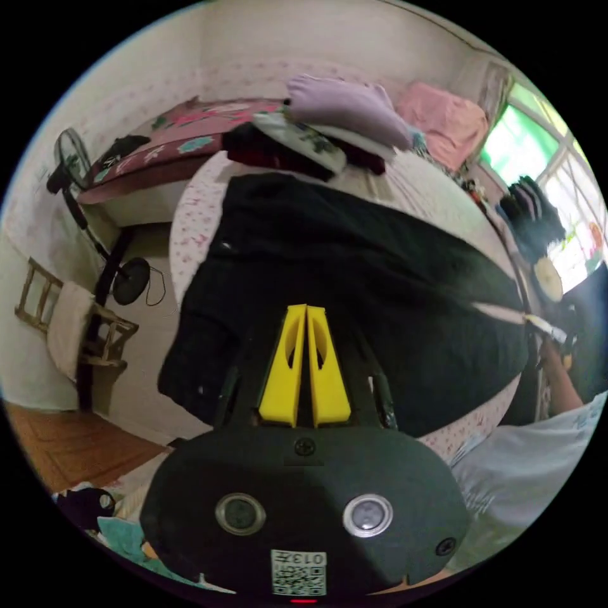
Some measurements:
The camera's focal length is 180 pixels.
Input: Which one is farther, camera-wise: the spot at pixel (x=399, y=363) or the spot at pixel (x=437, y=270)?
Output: The spot at pixel (x=437, y=270)
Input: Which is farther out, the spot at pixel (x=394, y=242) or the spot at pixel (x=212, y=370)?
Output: The spot at pixel (x=394, y=242)
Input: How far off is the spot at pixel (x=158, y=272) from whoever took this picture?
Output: Approximately 1007 mm
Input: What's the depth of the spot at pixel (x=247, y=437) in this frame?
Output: Approximately 47 mm
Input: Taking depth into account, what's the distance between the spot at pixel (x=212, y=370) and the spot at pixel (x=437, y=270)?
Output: Approximately 476 mm
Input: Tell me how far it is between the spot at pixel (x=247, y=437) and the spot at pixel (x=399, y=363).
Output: Approximately 264 mm
